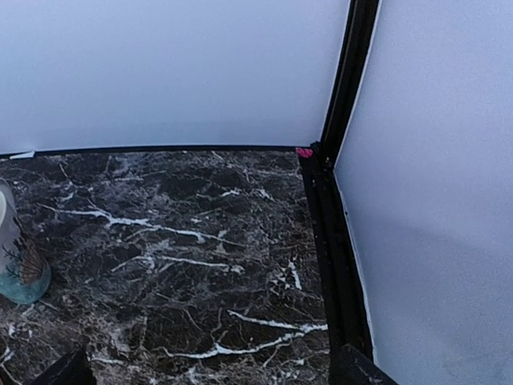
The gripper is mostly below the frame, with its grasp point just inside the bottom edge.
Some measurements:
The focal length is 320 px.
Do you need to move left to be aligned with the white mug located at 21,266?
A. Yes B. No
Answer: A
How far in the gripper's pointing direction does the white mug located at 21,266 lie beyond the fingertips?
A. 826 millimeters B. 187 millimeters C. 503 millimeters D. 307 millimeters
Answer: B
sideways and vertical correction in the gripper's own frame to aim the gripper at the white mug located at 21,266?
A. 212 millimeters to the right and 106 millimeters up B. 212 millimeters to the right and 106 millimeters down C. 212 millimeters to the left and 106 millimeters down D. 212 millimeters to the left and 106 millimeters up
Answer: C
